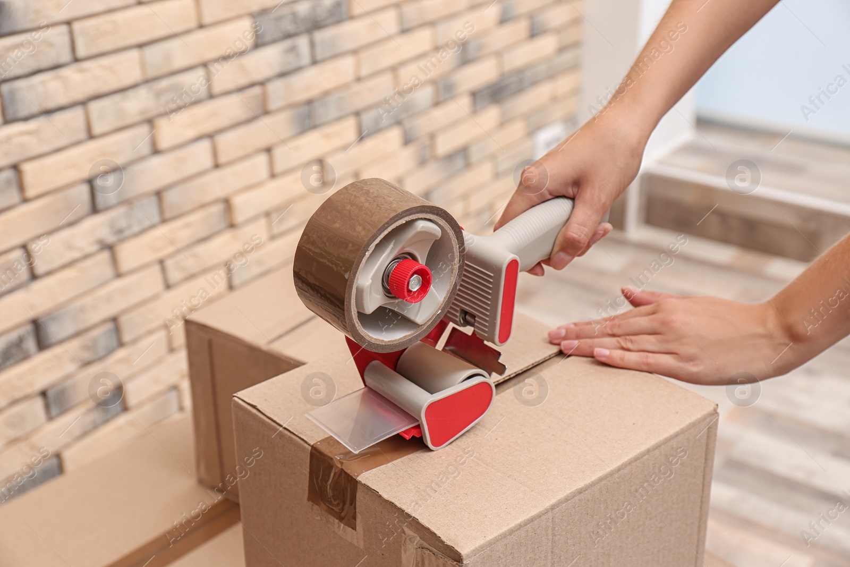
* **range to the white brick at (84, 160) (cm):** 120
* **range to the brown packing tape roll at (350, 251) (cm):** 78
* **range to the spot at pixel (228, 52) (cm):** 131
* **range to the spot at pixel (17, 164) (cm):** 115
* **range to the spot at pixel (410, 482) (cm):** 83
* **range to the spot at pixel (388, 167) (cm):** 159
